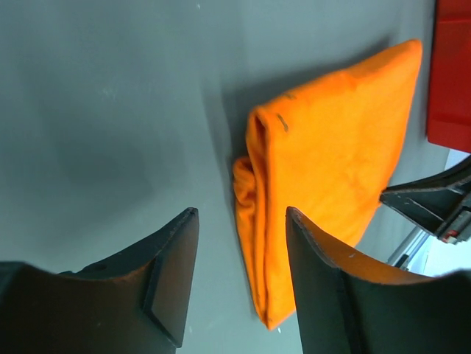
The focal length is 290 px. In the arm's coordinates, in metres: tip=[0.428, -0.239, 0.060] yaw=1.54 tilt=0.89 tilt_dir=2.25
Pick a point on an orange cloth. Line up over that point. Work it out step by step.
Orange cloth: pixel (324, 143)
Where the gripper would land: (199, 194)
Gap right in the image ≈ 0.088 m
Gap up in the image ≈ 0.022 m
Image right, in the arm's axes = (cos(yaw), sin(yaw)) = (cos(1.54), sin(1.54)) = (0.031, 1.000)
Image up, in the arm's axes = (-sin(yaw), cos(yaw)) = (-1.000, 0.031)
Move = gap right × image right + gap up × image up = 0.088 × (0.031, 1.000) + 0.022 × (-1.000, 0.031) = (-0.019, 0.089) m
Target = tip + move = (0.428, -0.239) + (-0.019, 0.089) = (0.409, -0.150) m
Length of the move = √((-0.019)² + 0.089²) = 0.091 m
Lined up already (within 0.02 m)? 0.091 ≥ 0.02, so no
